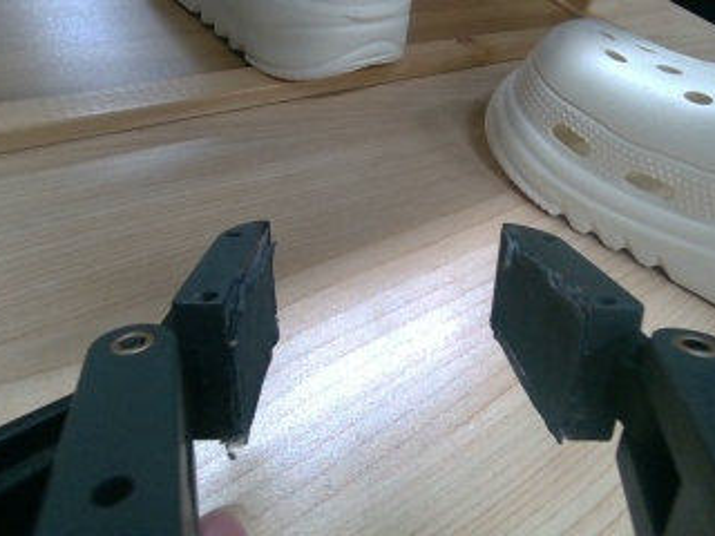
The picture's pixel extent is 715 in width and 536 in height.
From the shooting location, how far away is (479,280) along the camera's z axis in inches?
7.68

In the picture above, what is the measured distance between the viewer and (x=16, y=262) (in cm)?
16.0

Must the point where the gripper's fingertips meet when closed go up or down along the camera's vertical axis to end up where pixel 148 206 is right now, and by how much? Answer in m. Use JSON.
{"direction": "up", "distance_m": 0.019}

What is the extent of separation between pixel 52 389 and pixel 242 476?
60 mm

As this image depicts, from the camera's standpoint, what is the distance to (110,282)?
0.531ft

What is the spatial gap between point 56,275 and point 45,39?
148 mm

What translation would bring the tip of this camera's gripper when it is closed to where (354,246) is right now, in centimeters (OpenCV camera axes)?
(-0.6, -0.4, 8.5)

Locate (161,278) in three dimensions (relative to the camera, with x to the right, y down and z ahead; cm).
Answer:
(-6.8, 0.3, 16.7)

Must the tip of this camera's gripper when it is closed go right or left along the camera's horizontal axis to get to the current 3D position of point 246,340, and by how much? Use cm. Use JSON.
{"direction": "left", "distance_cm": 2.4}

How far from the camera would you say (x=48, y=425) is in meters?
0.068

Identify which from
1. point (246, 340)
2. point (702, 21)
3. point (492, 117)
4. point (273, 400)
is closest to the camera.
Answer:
point (246, 340)

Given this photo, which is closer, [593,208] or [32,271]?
[32,271]

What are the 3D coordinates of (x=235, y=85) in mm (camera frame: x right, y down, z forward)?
(-58, -87, 232)

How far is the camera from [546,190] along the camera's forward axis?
23.0 cm

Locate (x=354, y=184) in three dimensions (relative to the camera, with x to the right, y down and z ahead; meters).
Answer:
(-0.001, -0.037, 0.217)

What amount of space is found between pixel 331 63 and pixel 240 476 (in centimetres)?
18.1

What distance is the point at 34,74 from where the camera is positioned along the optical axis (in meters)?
0.217

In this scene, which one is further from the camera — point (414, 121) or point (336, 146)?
point (414, 121)

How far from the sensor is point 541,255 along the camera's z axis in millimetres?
95

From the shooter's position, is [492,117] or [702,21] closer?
[492,117]

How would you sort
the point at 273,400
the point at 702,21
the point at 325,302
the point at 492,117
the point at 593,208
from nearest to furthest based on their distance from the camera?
the point at 273,400 < the point at 325,302 < the point at 593,208 < the point at 492,117 < the point at 702,21

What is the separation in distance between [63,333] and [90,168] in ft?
0.252

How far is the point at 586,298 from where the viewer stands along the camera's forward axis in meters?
0.079

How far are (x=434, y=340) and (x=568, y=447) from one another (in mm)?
55

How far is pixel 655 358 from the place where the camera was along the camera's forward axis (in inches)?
2.76

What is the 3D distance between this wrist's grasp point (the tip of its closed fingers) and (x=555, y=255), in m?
0.037

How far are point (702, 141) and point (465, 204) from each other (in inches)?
3.57
